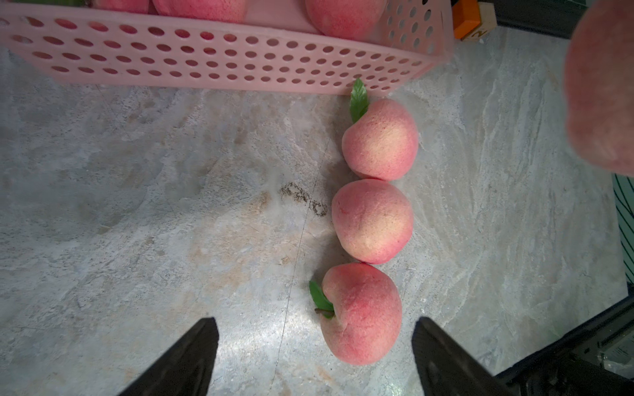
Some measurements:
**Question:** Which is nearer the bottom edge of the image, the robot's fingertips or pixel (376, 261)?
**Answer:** the robot's fingertips

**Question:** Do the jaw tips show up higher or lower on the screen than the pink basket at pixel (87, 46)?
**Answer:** lower

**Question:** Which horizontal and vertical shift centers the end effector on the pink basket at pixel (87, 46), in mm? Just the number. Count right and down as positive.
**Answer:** [-141, -107]

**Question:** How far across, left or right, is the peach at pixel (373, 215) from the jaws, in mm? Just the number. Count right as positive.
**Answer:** +51

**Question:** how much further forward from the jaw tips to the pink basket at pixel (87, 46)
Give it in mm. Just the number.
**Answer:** 102

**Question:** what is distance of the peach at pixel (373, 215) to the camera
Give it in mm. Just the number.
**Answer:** 188

